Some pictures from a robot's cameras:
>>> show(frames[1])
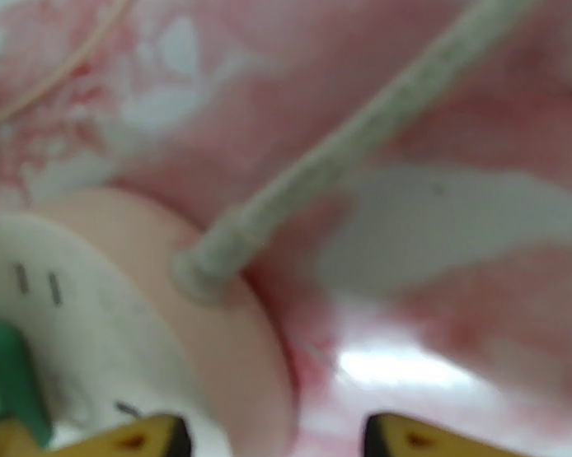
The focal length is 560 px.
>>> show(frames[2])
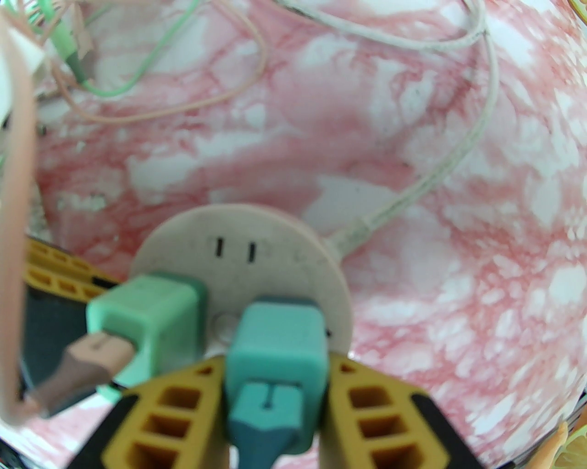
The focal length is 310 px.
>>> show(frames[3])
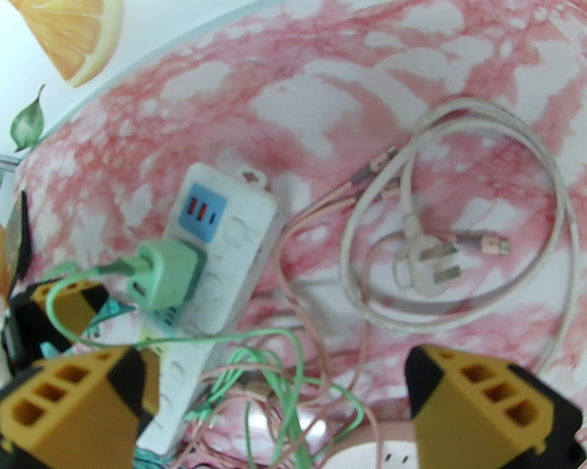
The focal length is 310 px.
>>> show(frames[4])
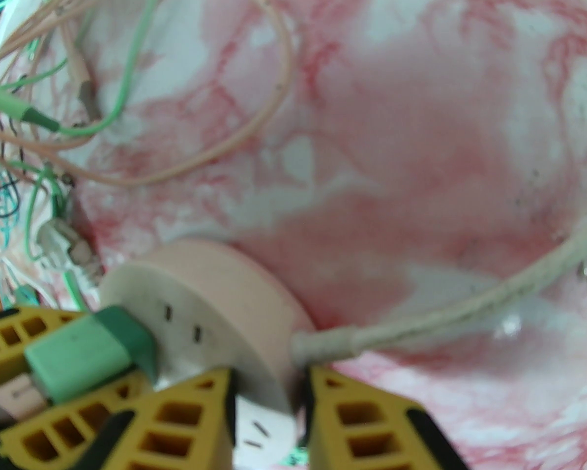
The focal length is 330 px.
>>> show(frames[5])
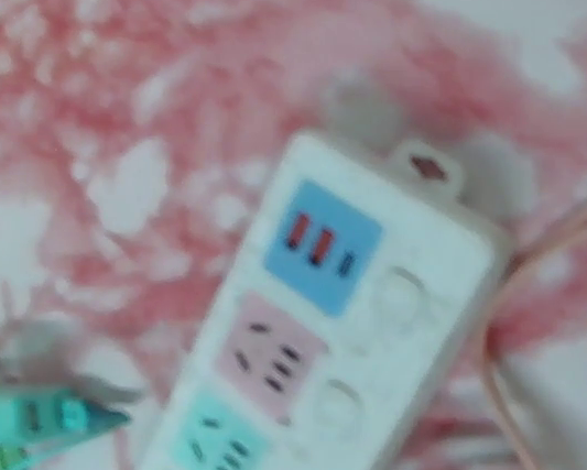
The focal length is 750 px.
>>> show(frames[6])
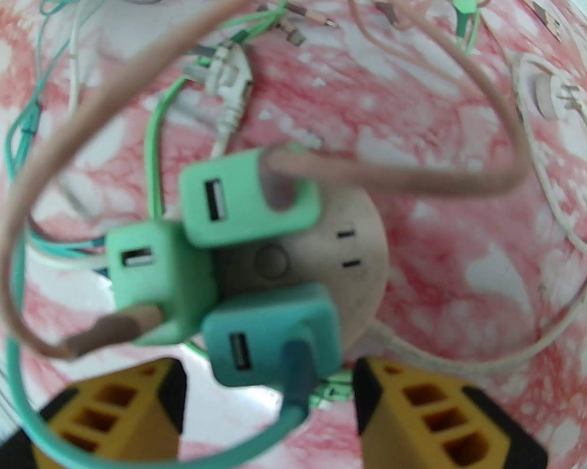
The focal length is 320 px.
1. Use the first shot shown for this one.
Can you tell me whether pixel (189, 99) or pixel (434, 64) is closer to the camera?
pixel (434, 64)
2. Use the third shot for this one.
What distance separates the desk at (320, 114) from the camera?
21.1 centimetres
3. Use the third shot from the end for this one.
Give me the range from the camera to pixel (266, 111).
9.3 centimetres
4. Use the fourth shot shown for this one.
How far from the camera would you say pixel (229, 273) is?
10.1 centimetres
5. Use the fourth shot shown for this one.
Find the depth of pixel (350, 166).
8.9 centimetres
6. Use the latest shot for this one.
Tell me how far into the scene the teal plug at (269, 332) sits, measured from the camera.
8.8 centimetres
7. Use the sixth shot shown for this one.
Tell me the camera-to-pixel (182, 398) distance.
8.6 centimetres
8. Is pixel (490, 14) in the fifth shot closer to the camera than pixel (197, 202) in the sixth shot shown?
no
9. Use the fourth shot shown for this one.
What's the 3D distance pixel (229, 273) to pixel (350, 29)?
8.1 centimetres
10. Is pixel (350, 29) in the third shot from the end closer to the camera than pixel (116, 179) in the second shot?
yes
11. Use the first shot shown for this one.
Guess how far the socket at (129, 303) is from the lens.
10.5 centimetres
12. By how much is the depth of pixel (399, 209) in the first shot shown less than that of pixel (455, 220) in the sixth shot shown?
5.7 centimetres
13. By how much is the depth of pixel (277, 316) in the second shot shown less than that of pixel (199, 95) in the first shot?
2.7 centimetres
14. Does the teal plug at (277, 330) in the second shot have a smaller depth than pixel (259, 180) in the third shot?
yes
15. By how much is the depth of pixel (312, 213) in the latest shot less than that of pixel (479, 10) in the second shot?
5.9 centimetres
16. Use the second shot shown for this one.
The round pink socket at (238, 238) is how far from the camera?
11.4 centimetres
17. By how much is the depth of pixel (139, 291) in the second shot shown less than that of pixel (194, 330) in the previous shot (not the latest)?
20.3 centimetres
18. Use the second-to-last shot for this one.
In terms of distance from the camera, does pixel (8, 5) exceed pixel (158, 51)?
yes
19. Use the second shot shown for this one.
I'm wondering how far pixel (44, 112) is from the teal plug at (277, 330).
19.6 centimetres
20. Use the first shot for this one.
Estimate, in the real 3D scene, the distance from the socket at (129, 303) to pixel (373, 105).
6.0 centimetres
